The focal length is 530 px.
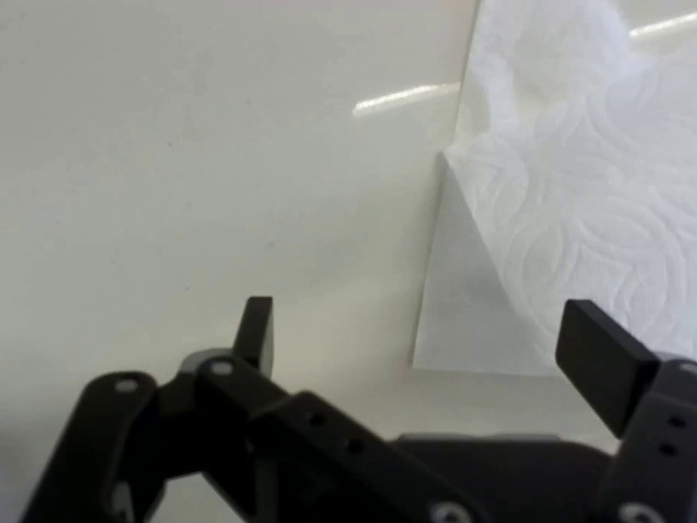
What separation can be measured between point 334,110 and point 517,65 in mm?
72

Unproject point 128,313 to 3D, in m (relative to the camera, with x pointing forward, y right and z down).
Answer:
(0.226, -0.096, 0.023)

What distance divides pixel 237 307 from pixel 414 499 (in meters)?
0.17

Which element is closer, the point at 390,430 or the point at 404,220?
the point at 404,220

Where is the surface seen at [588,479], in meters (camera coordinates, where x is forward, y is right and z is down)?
(0.088, 0.038, 0.035)

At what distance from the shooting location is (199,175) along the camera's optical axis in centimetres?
20.9

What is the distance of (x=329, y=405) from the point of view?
0.314ft

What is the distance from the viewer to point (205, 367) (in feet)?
0.37

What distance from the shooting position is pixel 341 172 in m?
0.22

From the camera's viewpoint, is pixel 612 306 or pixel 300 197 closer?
pixel 300 197

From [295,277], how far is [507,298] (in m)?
0.10

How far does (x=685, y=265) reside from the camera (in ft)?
0.82

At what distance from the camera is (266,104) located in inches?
7.97

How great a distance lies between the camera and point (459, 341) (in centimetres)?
25.1

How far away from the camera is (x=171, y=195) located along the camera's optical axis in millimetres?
210

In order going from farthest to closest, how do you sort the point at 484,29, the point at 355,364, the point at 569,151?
the point at 355,364 → the point at 569,151 → the point at 484,29

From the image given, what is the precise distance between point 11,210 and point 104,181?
4.0 centimetres
